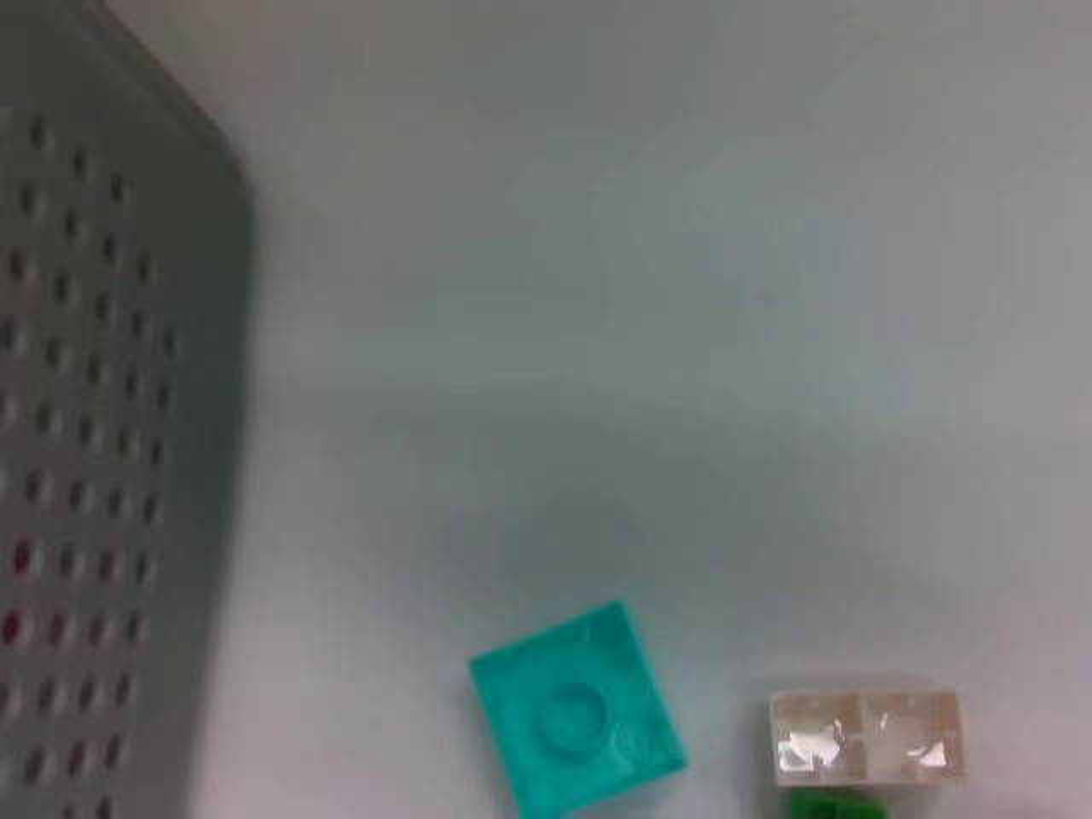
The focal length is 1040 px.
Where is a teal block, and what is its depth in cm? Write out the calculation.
Position in the image: (570, 695)
Endpoints: (497, 745), (654, 682)
Size in the image = √((654 − 497)² + (745 − 682)²) = 169 px
Physical size ≈ 3.1 cm
Depth = focal length × physical size / size in the image = 1040 × 3.1 / 169 = 19.1 cm
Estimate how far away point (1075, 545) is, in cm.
18.8
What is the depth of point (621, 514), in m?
0.204
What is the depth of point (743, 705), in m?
0.194
